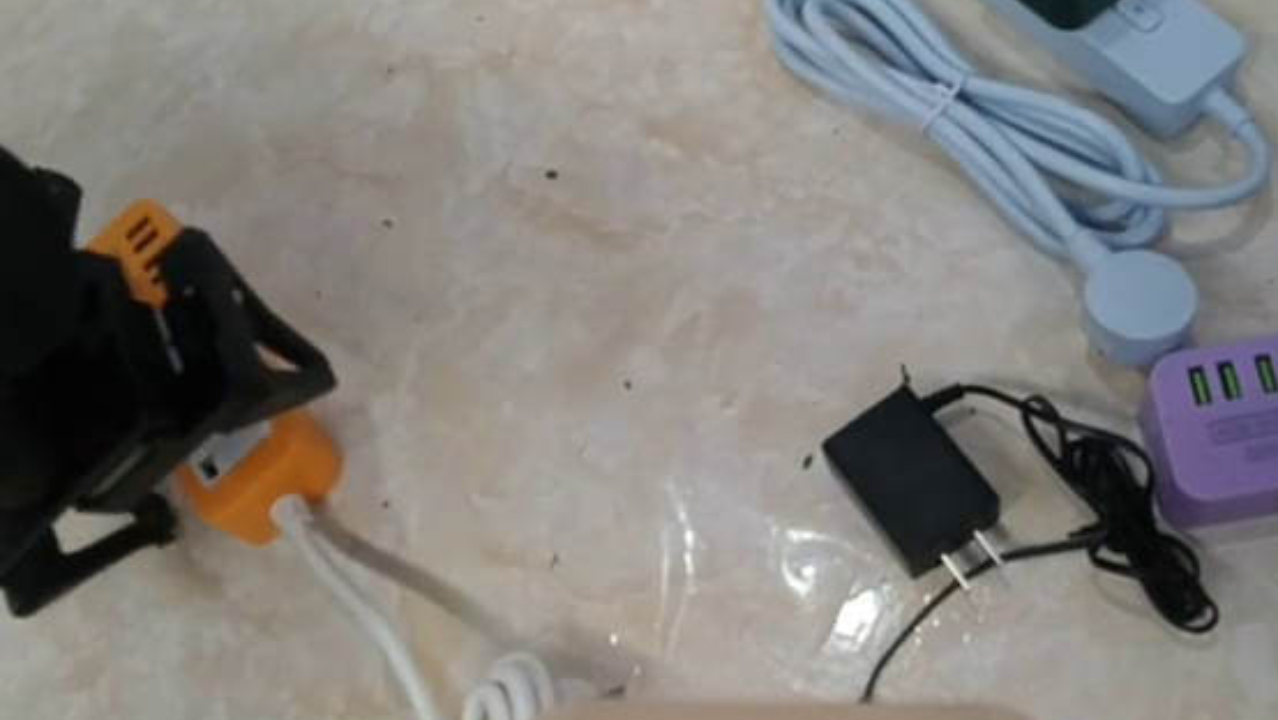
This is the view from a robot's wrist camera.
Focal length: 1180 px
If the image were mistakenly rotated a full 360 degrees, which side of centre would the black adapter plug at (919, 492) land on, right or left?
Answer: Right.
Would the black adapter plug be on the right or left hand side of a person facing the camera head-on?
Answer: Left.
